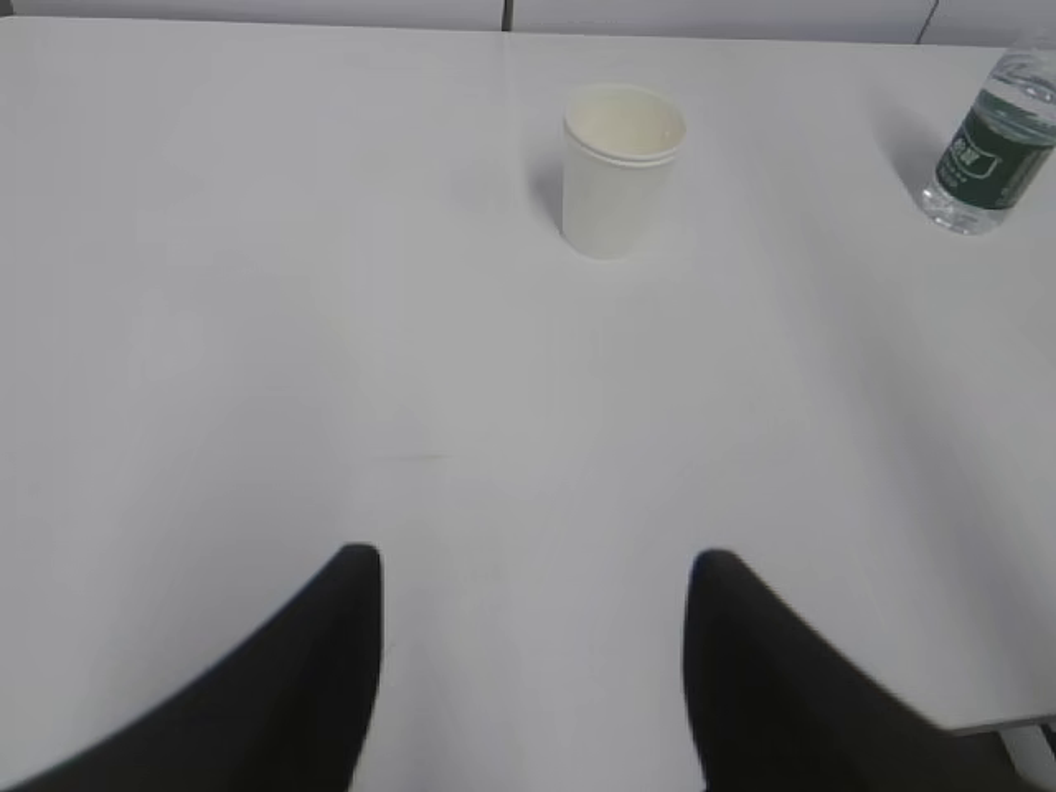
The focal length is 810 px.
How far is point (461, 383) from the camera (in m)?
0.44
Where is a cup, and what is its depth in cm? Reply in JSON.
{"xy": [619, 170], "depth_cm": 44.9}
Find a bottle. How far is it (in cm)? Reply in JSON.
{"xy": [990, 149], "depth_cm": 52.2}
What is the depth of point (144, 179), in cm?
51.9
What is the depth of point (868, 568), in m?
0.39
